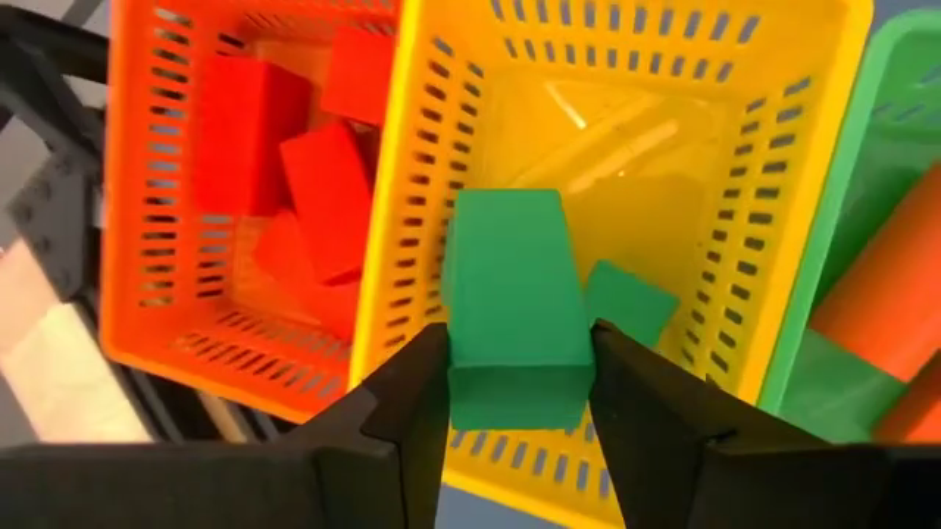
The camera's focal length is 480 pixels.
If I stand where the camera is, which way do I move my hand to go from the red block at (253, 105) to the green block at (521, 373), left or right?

Right

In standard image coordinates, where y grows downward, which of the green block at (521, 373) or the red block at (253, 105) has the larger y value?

The green block

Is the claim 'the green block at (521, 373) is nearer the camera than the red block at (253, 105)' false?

No

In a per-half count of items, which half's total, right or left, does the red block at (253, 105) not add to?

Right

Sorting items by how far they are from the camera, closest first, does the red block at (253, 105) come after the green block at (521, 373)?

Yes

